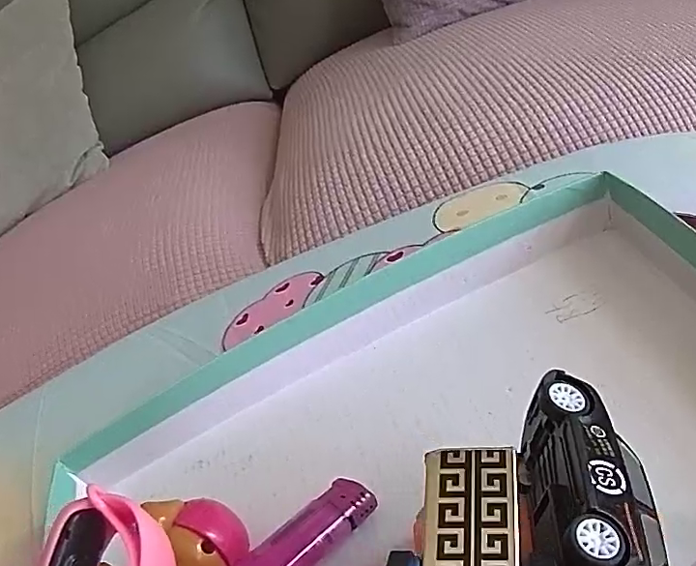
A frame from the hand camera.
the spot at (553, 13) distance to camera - 60 centimeters
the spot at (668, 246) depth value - 22 centimeters
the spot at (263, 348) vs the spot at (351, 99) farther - The spot at (351, 99)
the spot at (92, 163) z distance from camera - 78 centimeters
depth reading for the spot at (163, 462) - 26 centimeters
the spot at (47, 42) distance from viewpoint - 78 centimeters
